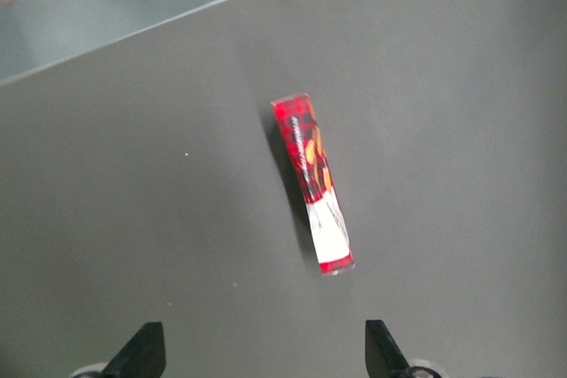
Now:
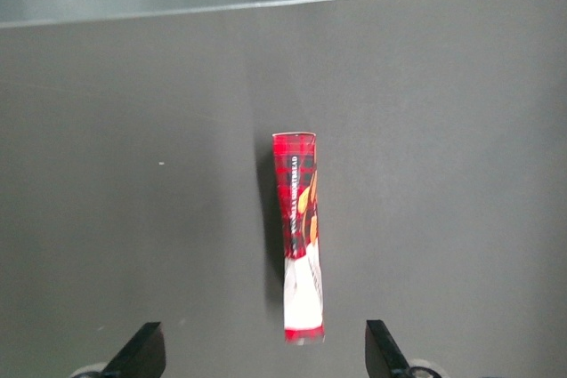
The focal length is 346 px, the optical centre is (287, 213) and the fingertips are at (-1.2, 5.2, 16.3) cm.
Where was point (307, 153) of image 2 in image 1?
[304, 112]
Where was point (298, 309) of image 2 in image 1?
[327, 243]
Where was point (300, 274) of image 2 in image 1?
[321, 214]
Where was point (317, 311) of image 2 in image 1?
[343, 244]
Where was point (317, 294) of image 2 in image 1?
[341, 231]
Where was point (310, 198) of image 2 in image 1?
[317, 152]
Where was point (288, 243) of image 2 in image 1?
[306, 190]
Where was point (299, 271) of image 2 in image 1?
[320, 212]
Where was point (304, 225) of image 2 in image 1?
[317, 175]
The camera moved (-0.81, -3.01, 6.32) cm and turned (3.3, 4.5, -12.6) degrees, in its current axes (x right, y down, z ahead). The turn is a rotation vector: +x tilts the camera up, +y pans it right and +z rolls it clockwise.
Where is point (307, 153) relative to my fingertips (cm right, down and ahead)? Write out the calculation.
Same point in image 1: (304, 112)
Lens distortion: small
With the camera's turn undone = (304, 112) rotated by (-3.3, -4.5, 12.6) degrees = (296, 136)
Shift in y = 136 - 153 = -17 px
Pixels from centre = 136 - 213 = -77 px
Depth = (focal length · move down - pixels from centre · move ahead) / shift = (346 · (-3.01) - (-77) · 6.32) / (-17) = (-1041.46 - (-486.64)) / (-17) = -554.82 / (-17) = 32.6 cm
Right of the camera = (x - centre x) · depth / focal length = (307 - 287) · 32.6 / 346 = 1.9 cm
Down from the camera = (y - centre y) · depth / focal length = (153 - 213) · 32.6 / 346 = -5.7 cm
Offset = (right, down, depth) - fingertips = (1.9, -5.7, 32.6) - (-1.2, 5.2, 16.3) = (3.1, -10.9, 16.3) cm
If I closed now, would that point be between the fingertips? no
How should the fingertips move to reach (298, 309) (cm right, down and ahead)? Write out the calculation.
Same point in image 1: (327, 243)
Lens distortion: small
With the camera's turn undone = (327, 243) rotated by (-3.3, -4.5, 12.6) degrees = (290, 268)
Shift in y = 268 - 309 = -41 px
Pixels from centre = 268 - 213 = 55 px
Depth = (focal length · move down - pixels from centre · move ahead) / shift = (346 · (-3.01) - 55 · 6.32) / (-41) = (-1041.46 - 347.6) / (-41) = -1389.06 / (-41) = 33.9 cm
Right of the camera = (x - centre x) · depth / focal length = (298 - 287) · 33.9 / 346 = 1.1 cm
Down from the camera = (y - centre y) · depth / focal length = (309 - 213) · 33.9 / 346 = 9.4 cm
Offset = (right, down, depth) - fingertips = (1.1, 9.4, 33.9) - (-1.2, 5.2, 16.3) = (2.3, 4.2, 17.6) cm
If I closed now, would that point be between the fingertips? no
